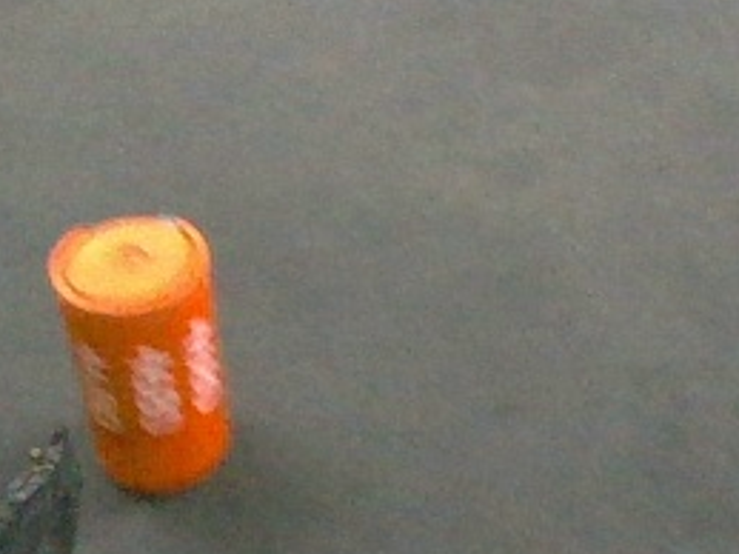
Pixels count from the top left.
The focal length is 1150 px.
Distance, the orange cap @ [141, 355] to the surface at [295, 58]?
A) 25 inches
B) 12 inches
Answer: B)
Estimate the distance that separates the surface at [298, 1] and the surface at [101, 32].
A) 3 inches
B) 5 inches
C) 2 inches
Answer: B)
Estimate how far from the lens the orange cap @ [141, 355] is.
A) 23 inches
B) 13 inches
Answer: B)
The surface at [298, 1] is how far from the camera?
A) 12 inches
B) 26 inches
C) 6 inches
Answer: B)
